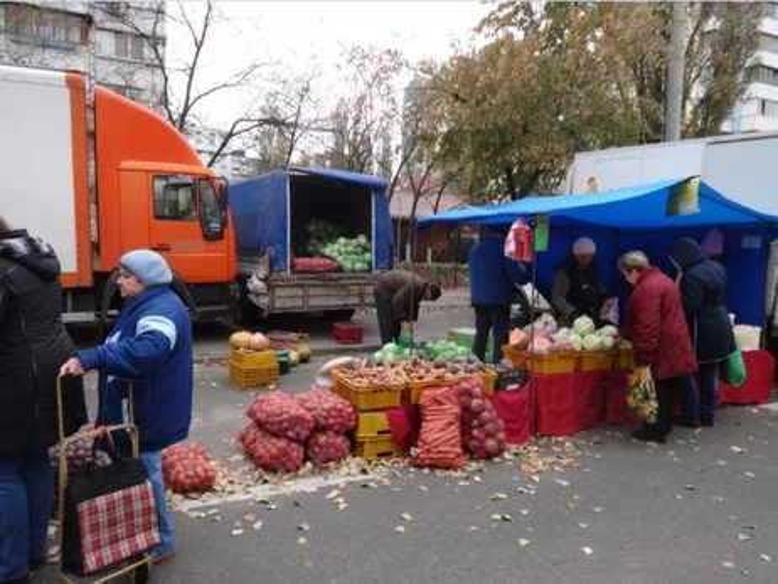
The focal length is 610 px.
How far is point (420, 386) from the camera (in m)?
5.164
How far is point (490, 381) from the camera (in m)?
5.498
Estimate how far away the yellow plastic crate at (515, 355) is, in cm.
607.8
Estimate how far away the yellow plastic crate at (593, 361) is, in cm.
601.0
